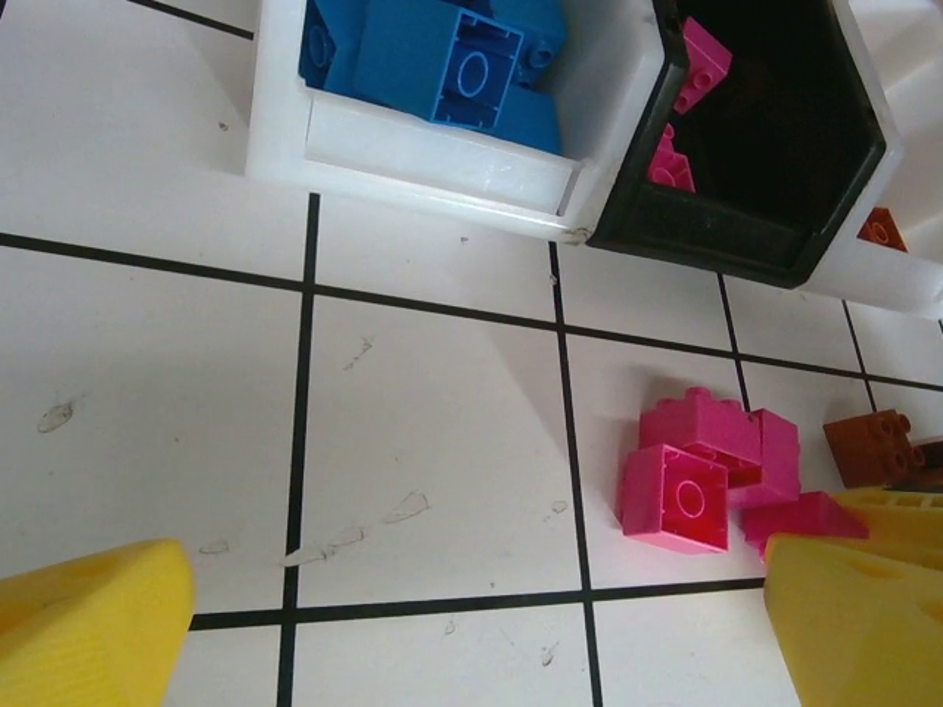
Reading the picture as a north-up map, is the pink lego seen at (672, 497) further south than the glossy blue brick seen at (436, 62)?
Yes
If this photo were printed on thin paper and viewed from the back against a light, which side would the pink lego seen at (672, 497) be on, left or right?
Left
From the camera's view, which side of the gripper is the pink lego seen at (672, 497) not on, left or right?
Left
